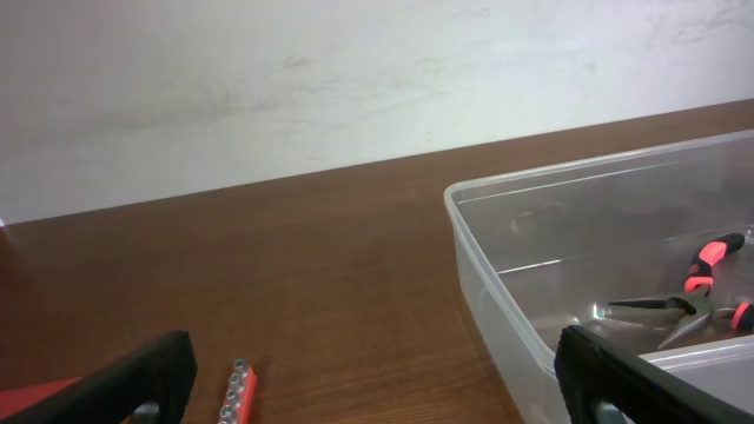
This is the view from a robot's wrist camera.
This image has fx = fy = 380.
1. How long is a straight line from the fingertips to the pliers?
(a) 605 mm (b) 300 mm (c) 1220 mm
(b)
